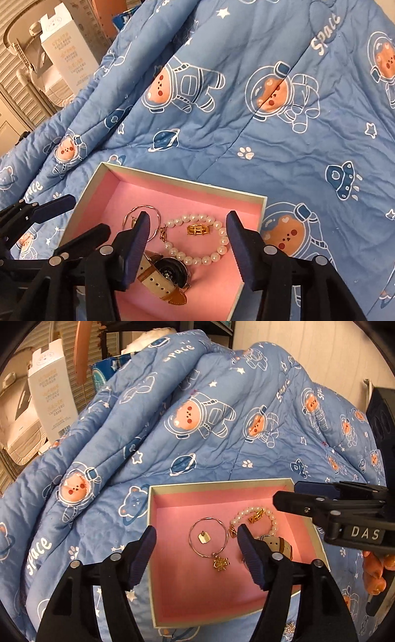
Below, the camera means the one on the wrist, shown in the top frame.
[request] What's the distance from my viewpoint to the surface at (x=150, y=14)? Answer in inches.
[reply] 9.8 in.
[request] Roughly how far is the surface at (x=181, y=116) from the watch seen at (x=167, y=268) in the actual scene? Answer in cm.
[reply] 18.9 cm.
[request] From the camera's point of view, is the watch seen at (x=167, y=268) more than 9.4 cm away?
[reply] Yes.
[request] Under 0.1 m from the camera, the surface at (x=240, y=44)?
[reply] No.
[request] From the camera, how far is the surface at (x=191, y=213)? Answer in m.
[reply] 0.200 m.
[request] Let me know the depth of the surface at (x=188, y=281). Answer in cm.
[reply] 15.3 cm.
